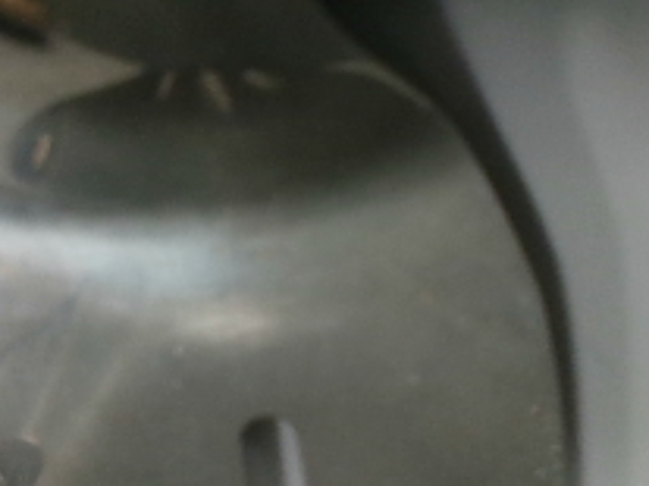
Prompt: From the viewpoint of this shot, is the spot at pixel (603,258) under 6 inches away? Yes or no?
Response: yes

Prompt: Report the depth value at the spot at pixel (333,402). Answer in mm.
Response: Roughly 76 millimetres.

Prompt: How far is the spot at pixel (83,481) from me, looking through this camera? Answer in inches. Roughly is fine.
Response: Looks like 3 inches.

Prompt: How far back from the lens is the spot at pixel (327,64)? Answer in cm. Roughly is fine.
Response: Around 7 centimetres.

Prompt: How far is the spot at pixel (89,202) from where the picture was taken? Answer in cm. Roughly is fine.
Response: It's about 7 centimetres away.

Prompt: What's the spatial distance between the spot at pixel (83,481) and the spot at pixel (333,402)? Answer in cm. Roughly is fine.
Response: roughly 2 centimetres

